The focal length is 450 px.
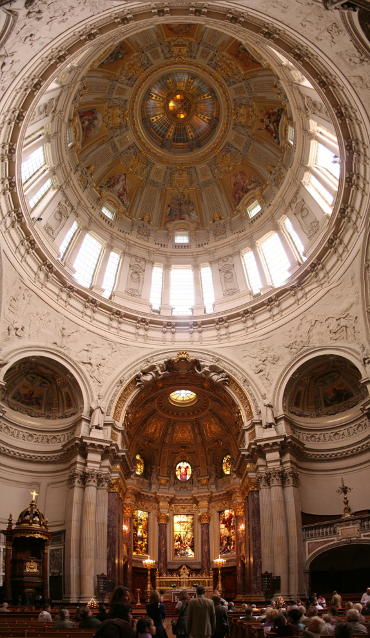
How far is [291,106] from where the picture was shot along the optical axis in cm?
2700

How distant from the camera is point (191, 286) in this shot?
31.8 metres

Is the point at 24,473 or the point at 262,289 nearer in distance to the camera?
the point at 24,473

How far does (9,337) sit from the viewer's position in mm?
21435

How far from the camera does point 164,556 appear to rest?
1166 inches

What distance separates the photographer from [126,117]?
32.8m

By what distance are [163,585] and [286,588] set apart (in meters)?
11.4

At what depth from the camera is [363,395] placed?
70.1 feet

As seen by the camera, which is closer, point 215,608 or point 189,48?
point 215,608

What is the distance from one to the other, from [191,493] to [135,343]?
12.4m

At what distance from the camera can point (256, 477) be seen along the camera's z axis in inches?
889

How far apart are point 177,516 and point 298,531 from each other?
1271cm

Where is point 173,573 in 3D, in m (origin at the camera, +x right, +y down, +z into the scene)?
(-0.77, 16.43, 29.18)

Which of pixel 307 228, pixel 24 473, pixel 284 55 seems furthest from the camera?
pixel 307 228

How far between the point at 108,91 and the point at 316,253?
18.3 metres

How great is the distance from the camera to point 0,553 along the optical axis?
18.9 metres

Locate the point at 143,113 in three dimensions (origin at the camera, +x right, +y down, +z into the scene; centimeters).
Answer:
(-309, -1523, 3360)

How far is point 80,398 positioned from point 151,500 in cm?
1126

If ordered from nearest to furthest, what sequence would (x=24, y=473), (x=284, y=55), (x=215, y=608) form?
(x=215, y=608)
(x=284, y=55)
(x=24, y=473)

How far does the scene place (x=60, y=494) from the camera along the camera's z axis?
22.8m

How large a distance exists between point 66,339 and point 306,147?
18081 mm

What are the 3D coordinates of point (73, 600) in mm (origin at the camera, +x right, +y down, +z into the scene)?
(-4746, 11996, 19255)

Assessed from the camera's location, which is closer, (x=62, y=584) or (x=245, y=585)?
(x=62, y=584)
